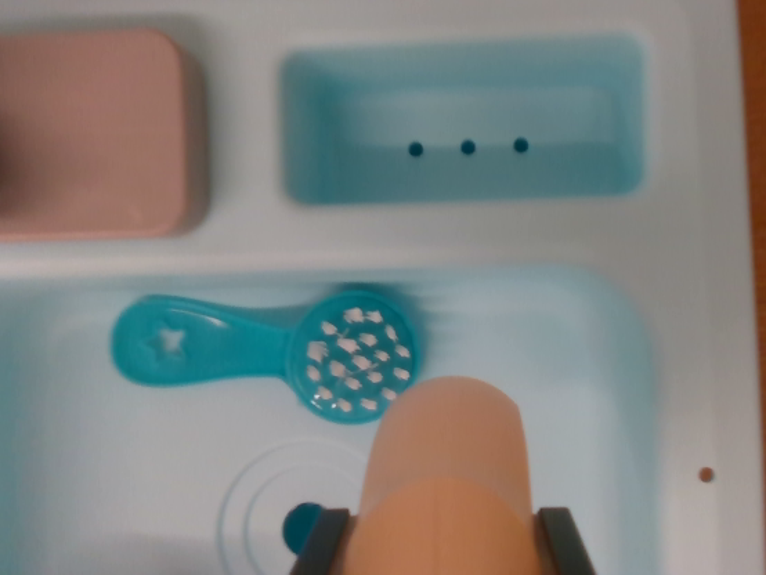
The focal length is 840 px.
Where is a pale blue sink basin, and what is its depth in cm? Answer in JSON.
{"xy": [593, 368], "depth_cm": 26.8}
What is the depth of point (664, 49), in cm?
21.2
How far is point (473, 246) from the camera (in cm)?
21.3
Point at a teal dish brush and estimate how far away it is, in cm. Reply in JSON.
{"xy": [275, 354], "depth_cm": 26.5}
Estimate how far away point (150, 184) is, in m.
0.201
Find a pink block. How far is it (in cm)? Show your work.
Pixel: (89, 134)
Endpoints: (100, 30), (105, 237)
Size in the image = √((105 − 100)² + (237 − 30)²) = 207 px
Real size ≈ 4.9 cm
Depth = focal length × real size / size in the image = 840 × 4.9 / 207 = 19.9 cm
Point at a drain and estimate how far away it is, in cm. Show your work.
Pixel: (297, 521)
Endpoints: (287, 546), (309, 501)
Size in the image = √((309 − 287)² + (546 − 501)²) = 50 px
Real size ≈ 1.6 cm
Depth = focal length × real size / size in the image = 840 × 1.6 / 50 = 26.9 cm
